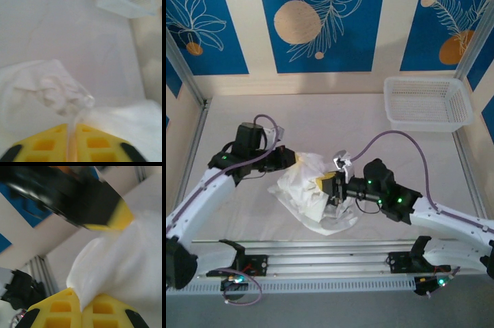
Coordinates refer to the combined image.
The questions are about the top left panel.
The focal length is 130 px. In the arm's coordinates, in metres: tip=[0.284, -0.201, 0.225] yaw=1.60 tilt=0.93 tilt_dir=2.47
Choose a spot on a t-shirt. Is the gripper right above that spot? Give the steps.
T-shirt: at (38, 91)
Spot straight below the gripper: (0, 117)
Gap right in the image ≈ 0.074 m
Gap up in the image ≈ 0.054 m
Image right, in the arm's axes = (cos(yaw), sin(yaw)) = (cos(1.60), sin(1.60)) = (-0.029, 1.000)
Image up, in the arm's axes = (-sin(yaw), cos(yaw)) = (-1.000, -0.029)
Move = gap right · image right + gap up · image up = 0.074 · (-0.029, 1.000) + 0.054 · (-1.000, -0.029) = (-0.056, 0.072) m
Target = tip + move = (0.284, -0.201) + (-0.056, 0.072) = (0.228, -0.129) m
Distance to move = √((-0.056)² + 0.072²) = 0.091 m
Lined up (within 0.02 m)? 0.091 ≥ 0.02, so no
